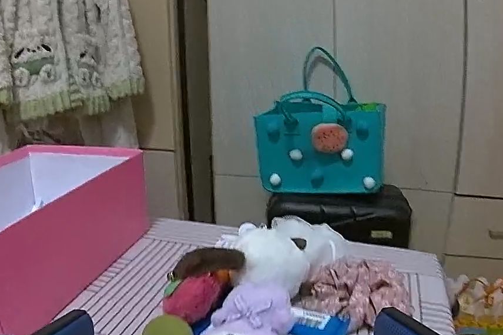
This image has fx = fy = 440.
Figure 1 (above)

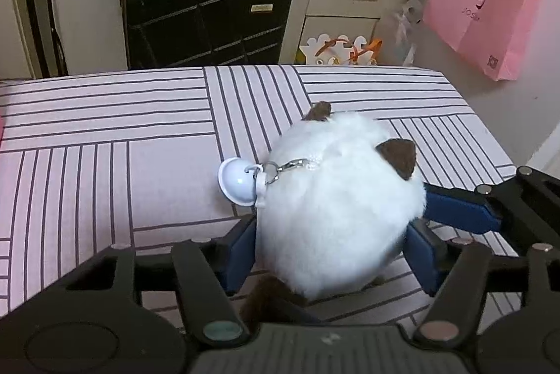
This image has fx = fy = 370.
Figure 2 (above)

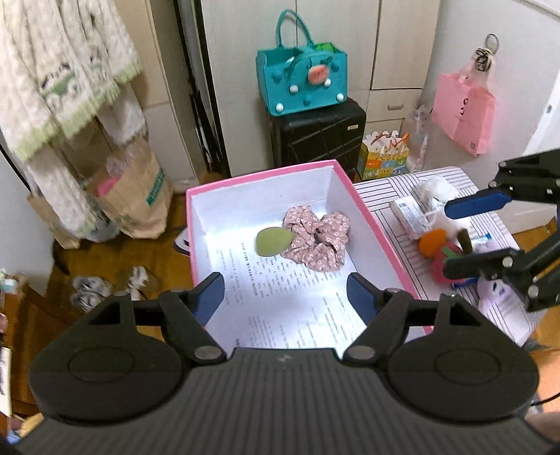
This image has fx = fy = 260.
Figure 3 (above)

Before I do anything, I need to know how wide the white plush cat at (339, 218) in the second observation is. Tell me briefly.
Approximately 2.5 inches.
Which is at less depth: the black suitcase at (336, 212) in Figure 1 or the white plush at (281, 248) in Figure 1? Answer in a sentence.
The white plush is nearer.
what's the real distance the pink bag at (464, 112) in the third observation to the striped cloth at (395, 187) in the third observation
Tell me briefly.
About 28.7 inches apart.
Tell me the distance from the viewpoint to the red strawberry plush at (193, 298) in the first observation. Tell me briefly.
13.8 inches, roughly.
